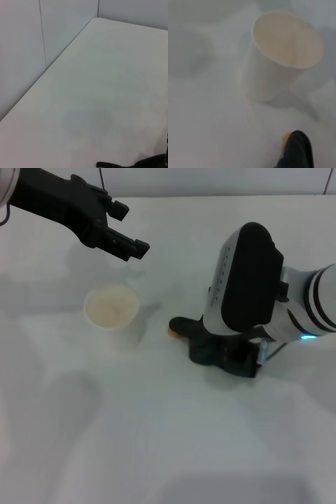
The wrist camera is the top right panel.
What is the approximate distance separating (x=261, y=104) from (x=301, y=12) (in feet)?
0.687

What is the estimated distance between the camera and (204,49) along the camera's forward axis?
27.5 cm

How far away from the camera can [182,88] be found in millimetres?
237

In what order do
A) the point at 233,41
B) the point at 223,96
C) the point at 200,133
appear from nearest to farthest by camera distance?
the point at 200,133, the point at 223,96, the point at 233,41

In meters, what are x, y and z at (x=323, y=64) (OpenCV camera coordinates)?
(0.108, -0.030, 0.331)

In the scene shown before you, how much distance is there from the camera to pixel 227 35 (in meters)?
0.301

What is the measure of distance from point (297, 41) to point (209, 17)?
147 mm

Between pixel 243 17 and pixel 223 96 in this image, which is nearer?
pixel 223 96

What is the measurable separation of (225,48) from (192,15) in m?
0.069

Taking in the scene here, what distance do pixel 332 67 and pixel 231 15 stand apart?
6.85 inches

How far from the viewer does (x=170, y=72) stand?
9.53 inches

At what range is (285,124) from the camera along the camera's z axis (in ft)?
0.838

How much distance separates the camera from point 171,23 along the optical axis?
28.0cm

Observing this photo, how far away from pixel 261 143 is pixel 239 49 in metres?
0.132

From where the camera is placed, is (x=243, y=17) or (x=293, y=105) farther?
(x=243, y=17)

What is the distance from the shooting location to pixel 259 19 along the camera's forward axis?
212 mm

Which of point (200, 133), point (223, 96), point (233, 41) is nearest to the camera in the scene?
point (200, 133)

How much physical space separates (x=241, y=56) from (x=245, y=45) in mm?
21

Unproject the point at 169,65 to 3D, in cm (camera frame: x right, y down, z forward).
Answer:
(-9.7, -2.2, 24.7)

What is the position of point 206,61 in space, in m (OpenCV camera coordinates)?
(-0.058, -0.029, 0.267)

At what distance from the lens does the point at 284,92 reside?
0.918 ft

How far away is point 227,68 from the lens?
272 millimetres

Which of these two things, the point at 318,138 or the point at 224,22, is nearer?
the point at 318,138
